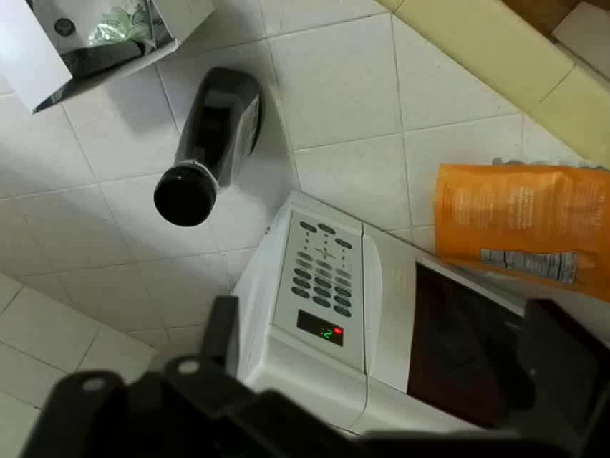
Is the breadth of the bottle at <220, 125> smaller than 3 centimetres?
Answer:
No
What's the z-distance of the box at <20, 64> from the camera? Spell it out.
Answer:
Thirty-seven centimetres
